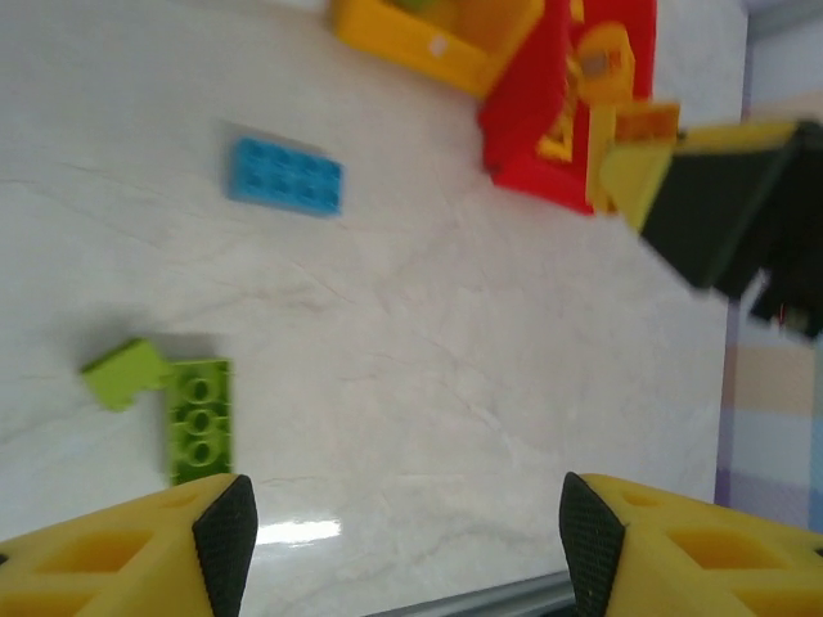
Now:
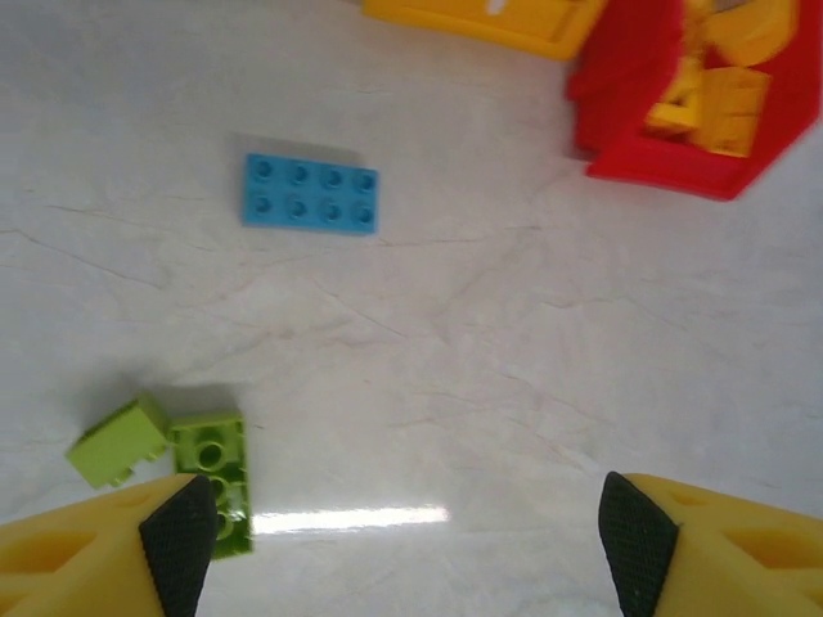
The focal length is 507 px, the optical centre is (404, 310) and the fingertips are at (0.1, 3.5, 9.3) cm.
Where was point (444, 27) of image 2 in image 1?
[396, 58]
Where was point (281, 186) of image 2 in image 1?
[270, 167]
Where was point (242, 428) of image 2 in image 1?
[229, 367]
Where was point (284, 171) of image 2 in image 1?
[273, 155]
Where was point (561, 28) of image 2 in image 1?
[479, 73]
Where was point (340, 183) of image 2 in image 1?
[316, 170]
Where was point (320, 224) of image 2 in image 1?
[298, 202]
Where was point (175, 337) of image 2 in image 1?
[164, 289]
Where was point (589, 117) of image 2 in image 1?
[495, 142]
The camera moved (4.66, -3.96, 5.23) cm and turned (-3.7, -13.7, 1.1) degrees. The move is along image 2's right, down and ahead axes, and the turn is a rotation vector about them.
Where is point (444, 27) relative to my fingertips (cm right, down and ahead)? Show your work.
In image 1: (396, 58)
Lens distortion: small
Corrected for the turn = (396, 58) rotated by (3.7, 13.7, -1.1) degrees = (516, 8)
Disparity in x = 516 - 444 = 72 px
Pixels from centre = 516 - 404 = 112 px
Depth = (focal length * move right - pixels from centre * move ahead) / disparity = (507 * 4.66 - 112 * 5.23) / 72 = (2362.62 - 585.76) / 72 = 1776.86 / 72 = 24.7 cm
Right of the camera: about 2.0 cm
Down from the camera: about -14.0 cm
From the fingertips = (right, down, depth) - fingertips = (2.0, -14.0, 24.7) - (0.1, 3.5, 9.3) = (1.9, -17.5, 15.4) cm
Would closing now pinch that exact spot? no
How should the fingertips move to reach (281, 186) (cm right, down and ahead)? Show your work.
In image 1: (270, 167)
Lens distortion: small
Corrected for the turn = (270, 167) rotated by (3.7, 13.7, -1.1) degrees = (390, 138)
Disparity in x = 390 - 281 = 109 px
Pixels from centre = 390 - 404 = -14 px
Depth = (focal length * move right - pixels from centre * move ahead) / disparity = (507 * 4.66 - (-14) * 5.23) / 109 = (2362.62 - (-73.22)) / 109 = 2435.84 / 109 = 22.3 cm
Right of the camera = (x - centre x) * depth / focal length = (281 - 404) * 22.3 / 507 = -5.4 cm
Down from the camera = (y - centre y) * depth / focal length = (186 - 310) * 22.3 / 507 = -5.5 cm
From the fingertips = (right, down, depth) - fingertips = (-5.4, -5.5, 22.3) - (0.1, 3.5, 9.3) = (-5.5, -9.0, 13.0) cm
Would closing now pinch that exact spot? no
